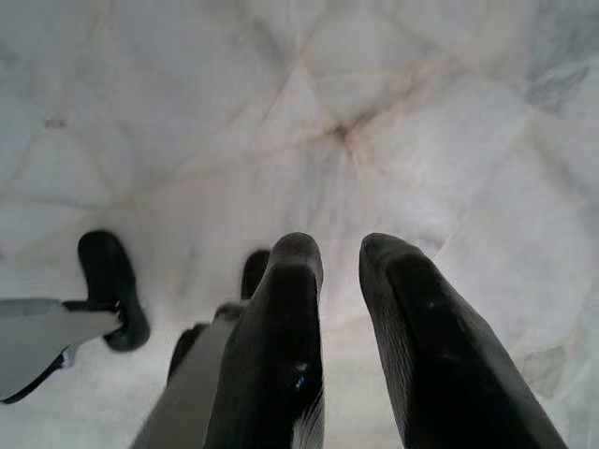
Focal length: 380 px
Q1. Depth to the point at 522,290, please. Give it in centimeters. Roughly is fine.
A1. 71 centimeters

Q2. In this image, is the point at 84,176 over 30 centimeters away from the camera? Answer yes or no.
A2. Yes

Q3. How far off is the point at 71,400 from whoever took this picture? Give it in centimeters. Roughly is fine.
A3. 64 centimeters

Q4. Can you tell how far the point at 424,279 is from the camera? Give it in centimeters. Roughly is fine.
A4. 7 centimeters

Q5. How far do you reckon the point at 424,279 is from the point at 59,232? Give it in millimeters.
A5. 695 millimeters

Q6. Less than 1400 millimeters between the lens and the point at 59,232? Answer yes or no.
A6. Yes

